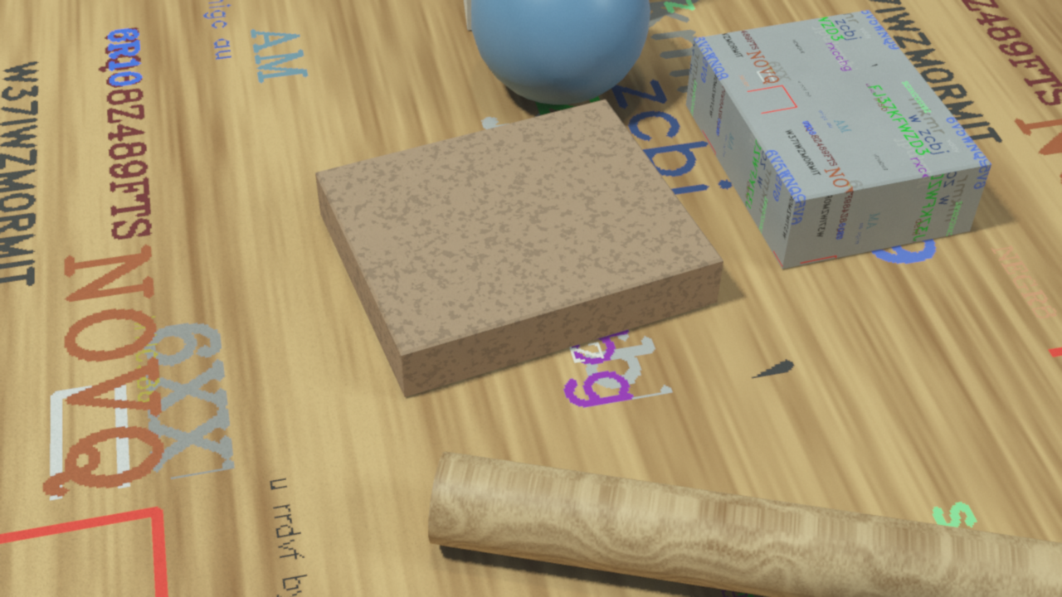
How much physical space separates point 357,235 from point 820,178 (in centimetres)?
14.6

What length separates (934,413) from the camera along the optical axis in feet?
1.348

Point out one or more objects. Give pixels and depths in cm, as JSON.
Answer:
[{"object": "box", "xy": [513, 244], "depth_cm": 43.0}]

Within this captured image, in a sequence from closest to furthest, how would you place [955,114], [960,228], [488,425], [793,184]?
[488,425] < [793,184] < [960,228] < [955,114]

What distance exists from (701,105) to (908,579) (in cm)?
20.6

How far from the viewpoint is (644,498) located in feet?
1.171

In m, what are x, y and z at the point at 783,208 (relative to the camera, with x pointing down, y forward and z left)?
(-0.029, 0.441, -0.080)

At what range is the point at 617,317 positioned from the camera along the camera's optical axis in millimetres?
426

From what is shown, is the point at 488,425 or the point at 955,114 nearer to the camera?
the point at 488,425

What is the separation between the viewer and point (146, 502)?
1.263 ft

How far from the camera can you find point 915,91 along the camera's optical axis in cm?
46.9

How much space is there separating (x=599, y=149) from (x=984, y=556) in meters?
0.186

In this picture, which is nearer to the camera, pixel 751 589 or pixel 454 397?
pixel 751 589

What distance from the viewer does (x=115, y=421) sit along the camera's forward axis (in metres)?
0.405

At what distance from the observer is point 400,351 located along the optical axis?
1.309 feet

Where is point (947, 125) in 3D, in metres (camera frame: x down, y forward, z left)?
(-0.057, 0.456, -0.137)

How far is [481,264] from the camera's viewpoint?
1.390 feet

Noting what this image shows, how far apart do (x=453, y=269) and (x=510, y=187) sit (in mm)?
42
